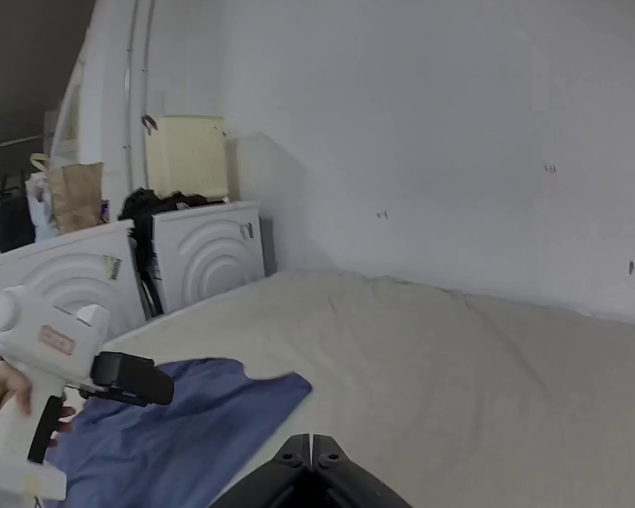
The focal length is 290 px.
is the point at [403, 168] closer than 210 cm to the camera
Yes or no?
yes

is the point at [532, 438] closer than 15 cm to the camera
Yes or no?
no

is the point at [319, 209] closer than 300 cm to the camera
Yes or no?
yes

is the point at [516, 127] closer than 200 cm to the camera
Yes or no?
yes

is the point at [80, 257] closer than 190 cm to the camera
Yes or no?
yes

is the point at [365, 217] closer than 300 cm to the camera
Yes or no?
yes

